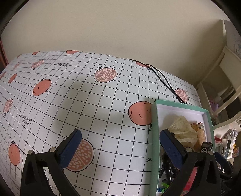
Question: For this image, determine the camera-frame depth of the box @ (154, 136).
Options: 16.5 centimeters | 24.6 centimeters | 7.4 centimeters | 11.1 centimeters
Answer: 16.5 centimeters

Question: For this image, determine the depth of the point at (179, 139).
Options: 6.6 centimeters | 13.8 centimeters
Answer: 13.8 centimeters

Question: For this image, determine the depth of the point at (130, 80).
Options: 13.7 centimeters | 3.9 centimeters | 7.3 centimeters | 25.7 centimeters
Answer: 25.7 centimeters

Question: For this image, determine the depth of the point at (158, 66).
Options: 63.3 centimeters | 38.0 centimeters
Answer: 38.0 centimeters

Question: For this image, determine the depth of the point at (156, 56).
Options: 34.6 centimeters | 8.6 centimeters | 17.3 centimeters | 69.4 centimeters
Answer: 34.6 centimeters

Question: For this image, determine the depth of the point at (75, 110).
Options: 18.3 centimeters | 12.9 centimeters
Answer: 18.3 centimeters

